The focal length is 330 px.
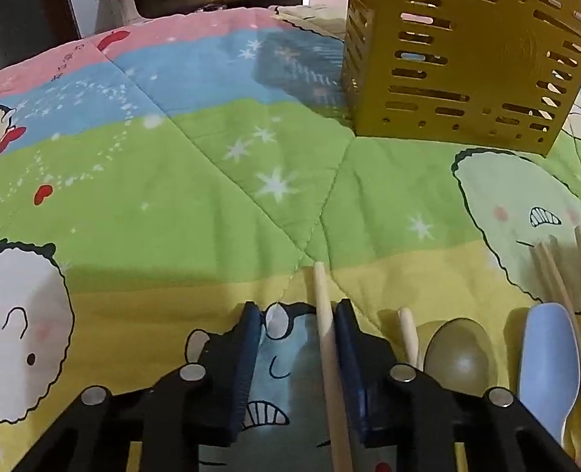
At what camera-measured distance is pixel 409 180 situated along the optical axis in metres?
0.158

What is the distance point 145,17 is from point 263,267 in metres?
1.066

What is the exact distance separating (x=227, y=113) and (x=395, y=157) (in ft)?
0.333

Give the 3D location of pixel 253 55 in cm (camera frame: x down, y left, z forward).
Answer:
(-14.1, 3.0, 23.0)

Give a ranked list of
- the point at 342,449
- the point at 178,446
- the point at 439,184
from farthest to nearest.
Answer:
the point at 439,184
the point at 342,449
the point at 178,446

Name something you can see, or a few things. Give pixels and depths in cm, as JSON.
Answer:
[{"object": "yellow slotted utensil holder", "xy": [466, 56], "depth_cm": 13.6}, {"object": "blue spoon", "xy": [550, 361], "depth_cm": 9.6}, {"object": "wooden stick", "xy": [334, 387], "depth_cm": 10.4}, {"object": "metal spoon", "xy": [454, 355], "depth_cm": 10.0}, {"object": "colourful cartoon quilt", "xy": [135, 189], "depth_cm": 15.6}]

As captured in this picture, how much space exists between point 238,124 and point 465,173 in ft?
0.430

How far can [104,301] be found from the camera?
0.123m

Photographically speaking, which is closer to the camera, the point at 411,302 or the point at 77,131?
the point at 411,302

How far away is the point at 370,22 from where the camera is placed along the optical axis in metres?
0.133

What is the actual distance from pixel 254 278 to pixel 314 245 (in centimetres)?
2.9

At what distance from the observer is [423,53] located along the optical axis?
0.138m

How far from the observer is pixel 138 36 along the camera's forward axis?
266 millimetres

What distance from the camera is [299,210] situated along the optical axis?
148 millimetres

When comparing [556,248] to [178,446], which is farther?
[556,248]

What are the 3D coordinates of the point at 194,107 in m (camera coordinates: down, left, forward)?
(-0.082, 0.061, 0.193)

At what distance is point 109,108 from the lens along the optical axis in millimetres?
197

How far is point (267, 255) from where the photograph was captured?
0.136 meters
